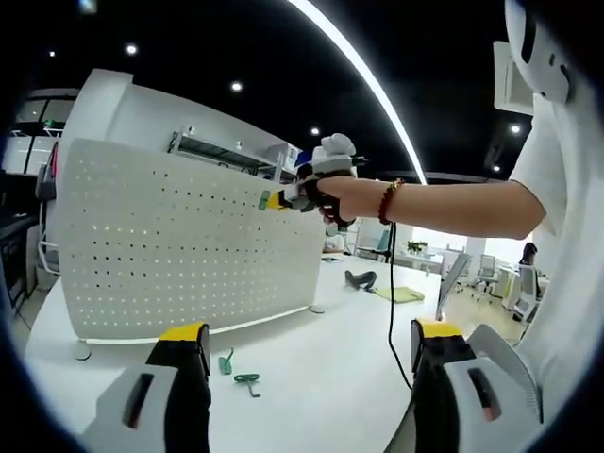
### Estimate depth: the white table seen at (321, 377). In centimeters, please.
30.6 centimeters

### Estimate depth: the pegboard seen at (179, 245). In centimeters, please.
31.8 centimeters

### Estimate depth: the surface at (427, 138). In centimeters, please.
296.4 centimeters

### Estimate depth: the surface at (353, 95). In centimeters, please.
239.1 centimeters

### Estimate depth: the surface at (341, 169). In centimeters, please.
31.2 centimeters

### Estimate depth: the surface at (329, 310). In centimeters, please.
65.6 centimeters

